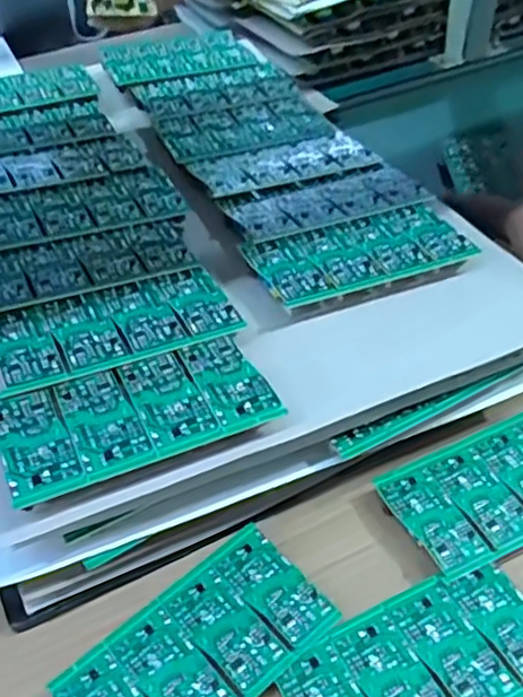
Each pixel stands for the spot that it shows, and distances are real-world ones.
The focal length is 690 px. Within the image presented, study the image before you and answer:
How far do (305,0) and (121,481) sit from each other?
0.64 metres

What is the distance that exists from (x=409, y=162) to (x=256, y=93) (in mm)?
186

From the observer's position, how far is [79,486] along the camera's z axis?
310 millimetres

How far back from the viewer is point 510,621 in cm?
35.1

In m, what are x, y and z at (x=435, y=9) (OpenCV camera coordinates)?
(0.203, -0.395, 0.840)

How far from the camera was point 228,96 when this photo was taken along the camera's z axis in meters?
0.61

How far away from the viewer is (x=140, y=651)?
0.34 m

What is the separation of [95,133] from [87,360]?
272 mm

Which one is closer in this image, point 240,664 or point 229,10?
point 240,664

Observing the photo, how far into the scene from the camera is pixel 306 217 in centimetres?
47.1

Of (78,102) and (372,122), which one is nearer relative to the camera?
(78,102)

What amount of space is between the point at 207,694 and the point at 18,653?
11.1 cm

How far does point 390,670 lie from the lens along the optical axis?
13.20 inches

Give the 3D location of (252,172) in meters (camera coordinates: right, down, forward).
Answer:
(-0.007, -0.131, 0.523)

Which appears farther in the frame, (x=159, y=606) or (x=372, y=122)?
(x=372, y=122)

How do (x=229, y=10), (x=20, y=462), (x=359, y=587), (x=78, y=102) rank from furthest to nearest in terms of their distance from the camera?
(x=229, y=10), (x=78, y=102), (x=359, y=587), (x=20, y=462)

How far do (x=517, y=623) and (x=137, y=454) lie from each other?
0.21 metres

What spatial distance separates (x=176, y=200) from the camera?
0.49 meters

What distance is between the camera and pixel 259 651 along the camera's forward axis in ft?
1.12

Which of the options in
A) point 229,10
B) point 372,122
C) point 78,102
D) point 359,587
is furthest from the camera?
point 229,10

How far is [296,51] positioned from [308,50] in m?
0.01

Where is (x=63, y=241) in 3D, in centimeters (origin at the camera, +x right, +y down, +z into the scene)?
(-12.9, -7.0, 45.2)

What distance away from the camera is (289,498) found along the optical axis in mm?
420
